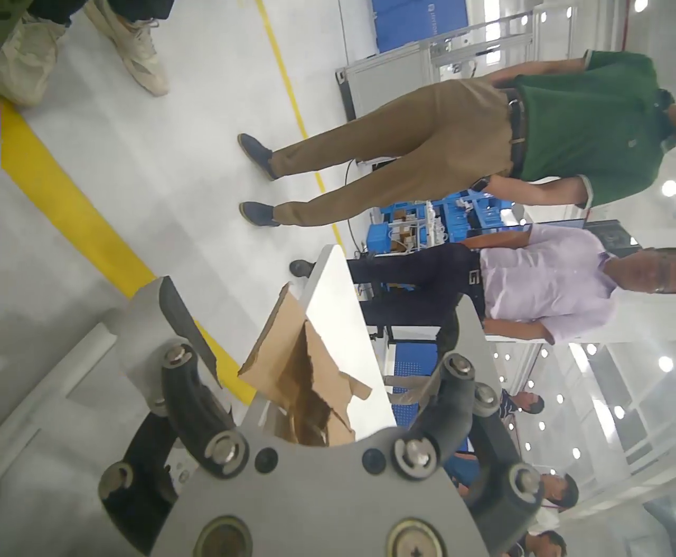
[request] Compared to the spot at pixel 362,290, how much farther from the lens is the spot at pixel 571,455 in cm?
[reply] 98.2 cm farther.
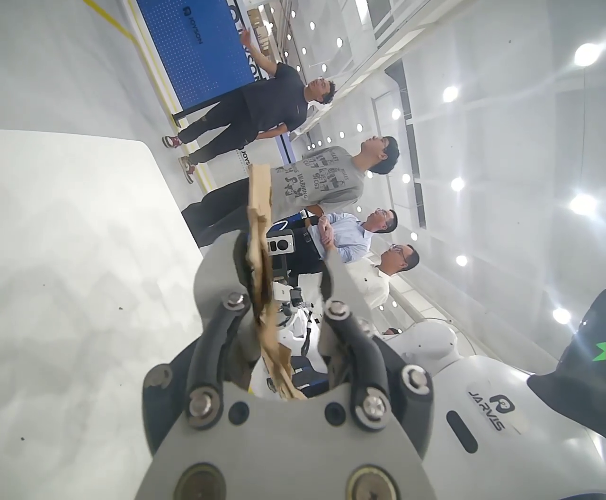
[request] Compared to the spot at pixel 388,489, how much farther from the lens is the spot at pixel 229,178 in cm?
[reply] 275.4 cm farther.
